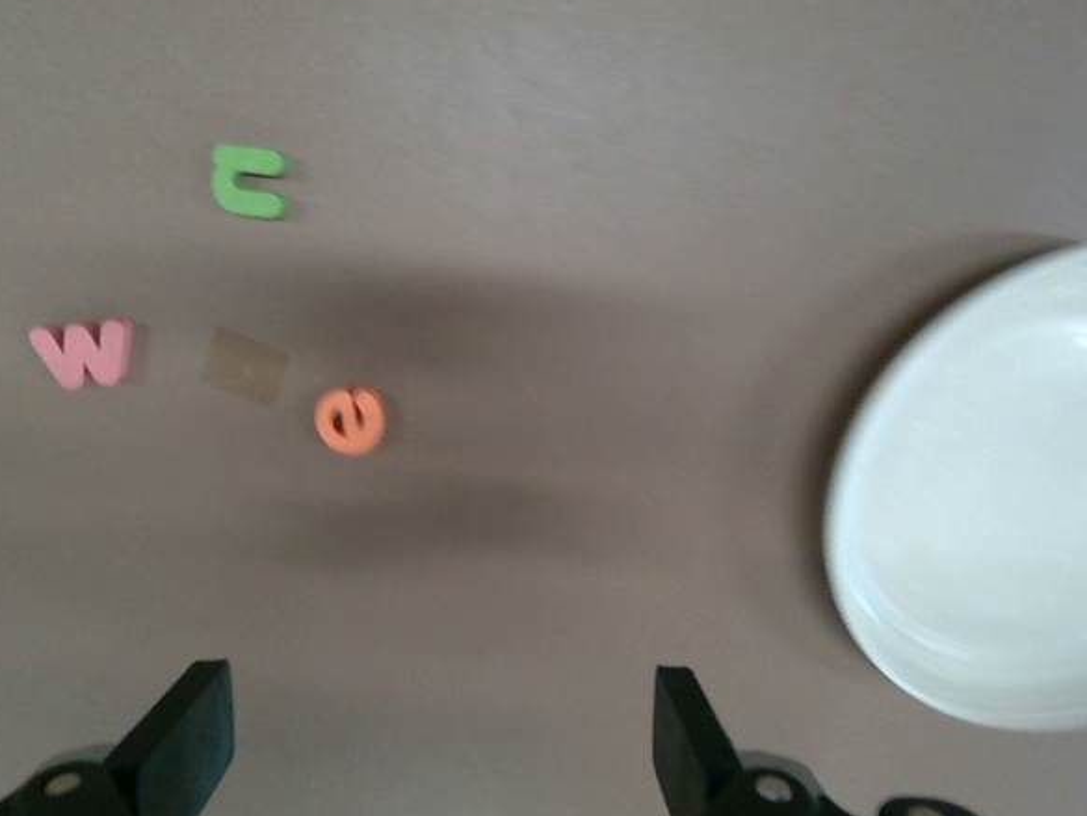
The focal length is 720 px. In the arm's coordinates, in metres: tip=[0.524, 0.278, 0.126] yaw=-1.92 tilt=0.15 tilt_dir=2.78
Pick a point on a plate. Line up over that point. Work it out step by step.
Plate: at (957, 495)
Going straight down, the gripper lands at: (467, 481)
Offset right in the picture ~ 0.197 m
Offset up in the picture ~ -0.007 m
Picture right, in the arm's axes = (cos(yaw), sin(yaw)) = (cos(-1.92), sin(-1.92)) = (-0.342, -0.940)
Picture up, in the arm's axes = (-sin(yaw), cos(yaw)) = (0.940, -0.342)
Move = offset right * picture right + offset up * picture up = 0.197 * (-0.342, -0.940) + (-0.007) * (0.940, -0.342) = (-0.074, -0.183) m
New position = tip + move = (0.524, 0.278) + (-0.074, -0.183) = (0.450, 0.095) m
Length of the move = sqrt((-0.074)**2 + (-0.183)**2) = 0.197 m
Already lined up (within 0.02 m)? 0.197 >= 0.02, so no
